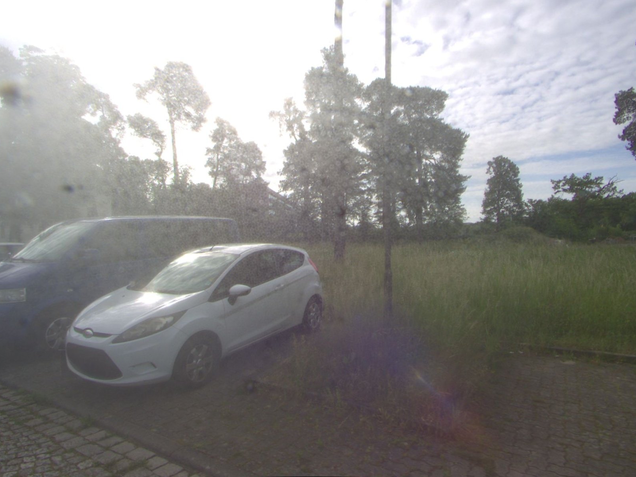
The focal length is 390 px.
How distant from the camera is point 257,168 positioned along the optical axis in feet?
205

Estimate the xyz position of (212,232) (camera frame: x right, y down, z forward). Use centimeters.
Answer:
(-216, -12, 791)

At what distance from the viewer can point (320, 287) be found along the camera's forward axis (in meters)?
6.48

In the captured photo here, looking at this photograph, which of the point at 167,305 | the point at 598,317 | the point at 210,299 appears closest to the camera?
the point at 167,305

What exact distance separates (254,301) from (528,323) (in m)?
4.09

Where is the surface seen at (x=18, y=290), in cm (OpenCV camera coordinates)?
(-383, 64, 487)

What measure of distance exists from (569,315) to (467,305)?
7.16 ft

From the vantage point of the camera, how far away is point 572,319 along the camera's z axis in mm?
5923

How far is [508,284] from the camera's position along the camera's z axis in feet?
23.6

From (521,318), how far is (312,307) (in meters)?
3.26

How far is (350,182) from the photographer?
63.0 m

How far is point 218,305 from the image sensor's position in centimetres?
445

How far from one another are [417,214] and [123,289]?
44.5 meters

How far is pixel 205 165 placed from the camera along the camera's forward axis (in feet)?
219

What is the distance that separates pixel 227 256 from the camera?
534cm

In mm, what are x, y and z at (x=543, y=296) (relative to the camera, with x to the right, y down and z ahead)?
(3907, 962, 6857)

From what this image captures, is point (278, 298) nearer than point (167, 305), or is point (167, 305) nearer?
point (167, 305)

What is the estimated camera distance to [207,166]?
67.3m

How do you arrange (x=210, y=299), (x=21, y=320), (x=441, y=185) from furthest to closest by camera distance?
(x=441, y=185) → (x=21, y=320) → (x=210, y=299)

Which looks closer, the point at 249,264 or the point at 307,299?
the point at 249,264

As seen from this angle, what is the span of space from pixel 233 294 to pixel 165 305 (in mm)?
812

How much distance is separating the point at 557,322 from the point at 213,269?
534 cm

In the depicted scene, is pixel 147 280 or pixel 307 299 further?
pixel 307 299
